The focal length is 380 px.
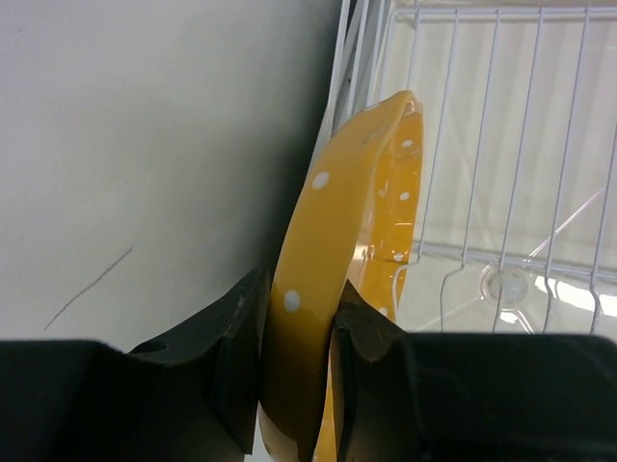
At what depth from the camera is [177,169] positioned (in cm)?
30.1

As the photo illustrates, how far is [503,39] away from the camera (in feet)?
1.013

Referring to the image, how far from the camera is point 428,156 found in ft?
1.078

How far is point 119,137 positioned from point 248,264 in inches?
9.43

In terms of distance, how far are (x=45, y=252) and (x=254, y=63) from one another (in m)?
0.235

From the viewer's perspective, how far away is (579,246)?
0.965 ft

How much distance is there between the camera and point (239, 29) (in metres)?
0.315

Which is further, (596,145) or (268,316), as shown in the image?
(596,145)

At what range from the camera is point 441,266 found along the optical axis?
0.326 m

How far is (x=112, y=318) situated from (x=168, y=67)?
0.189 m

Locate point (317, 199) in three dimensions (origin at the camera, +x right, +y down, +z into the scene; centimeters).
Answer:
(0.2, -1.1, 11.2)

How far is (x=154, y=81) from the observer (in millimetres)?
253

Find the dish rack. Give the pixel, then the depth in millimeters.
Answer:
(501, 144), 310 millimeters

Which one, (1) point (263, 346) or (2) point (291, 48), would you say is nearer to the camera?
(1) point (263, 346)

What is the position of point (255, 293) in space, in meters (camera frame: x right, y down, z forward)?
(-0.017, 0.018, 0.116)

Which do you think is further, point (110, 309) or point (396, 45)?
point (396, 45)

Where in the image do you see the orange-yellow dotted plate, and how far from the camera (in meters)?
(357, 192), 0.109 meters

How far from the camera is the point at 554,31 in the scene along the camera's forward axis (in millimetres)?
298

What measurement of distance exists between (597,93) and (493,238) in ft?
0.442
